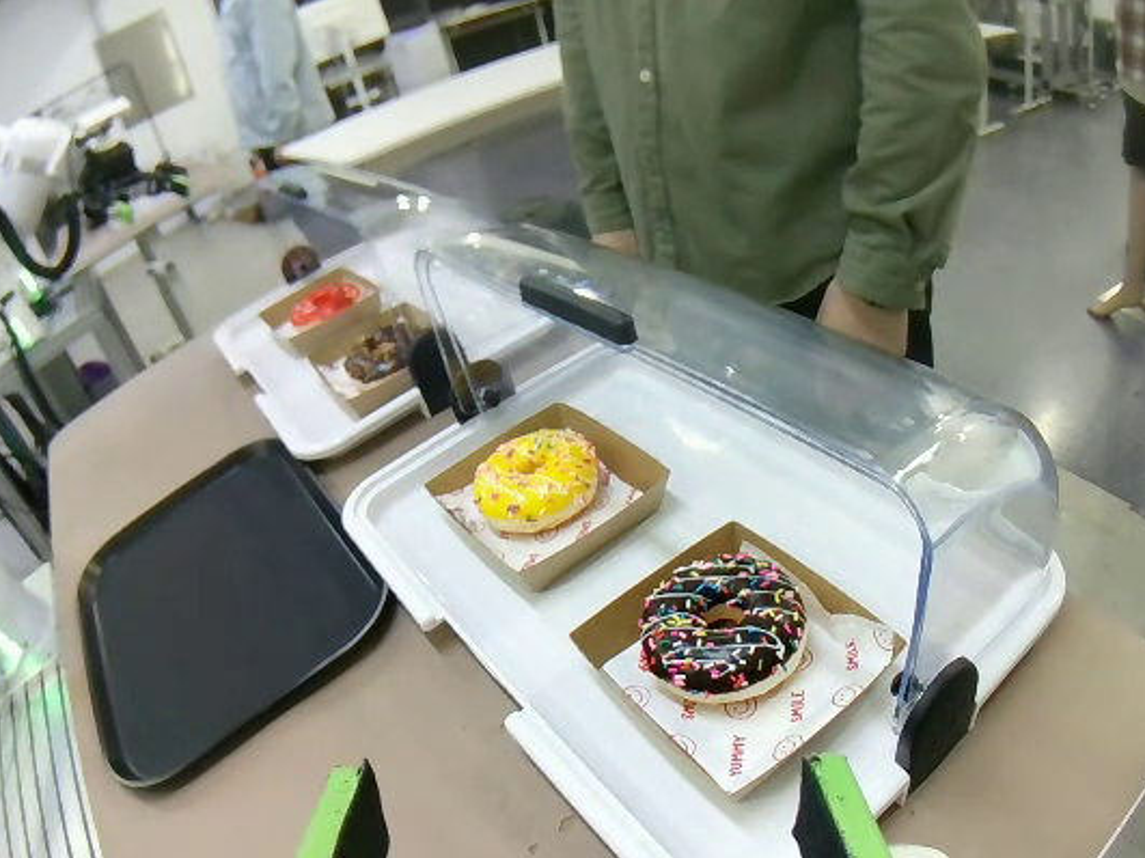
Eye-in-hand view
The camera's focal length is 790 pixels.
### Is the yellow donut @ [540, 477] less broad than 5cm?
no

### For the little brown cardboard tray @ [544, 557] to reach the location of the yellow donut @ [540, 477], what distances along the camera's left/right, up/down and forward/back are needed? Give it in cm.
0.7cm to the left, then 5.2cm up, then 3.4cm forward

